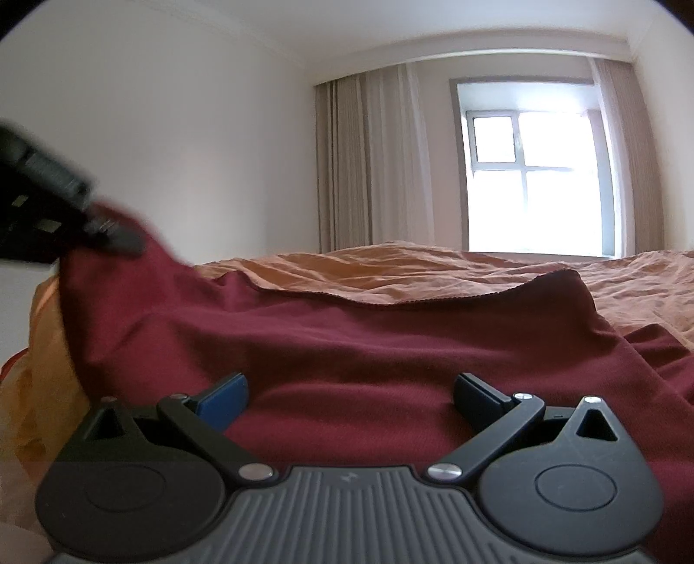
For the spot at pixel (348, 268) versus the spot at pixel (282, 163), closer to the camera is the spot at pixel (348, 268).
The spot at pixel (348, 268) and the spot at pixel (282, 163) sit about 7 ft from each other.
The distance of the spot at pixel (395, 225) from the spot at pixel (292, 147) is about 4 ft.
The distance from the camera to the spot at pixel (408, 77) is 8 ft.
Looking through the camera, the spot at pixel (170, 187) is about 5 ft away.
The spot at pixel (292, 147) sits 9 ft from the camera.
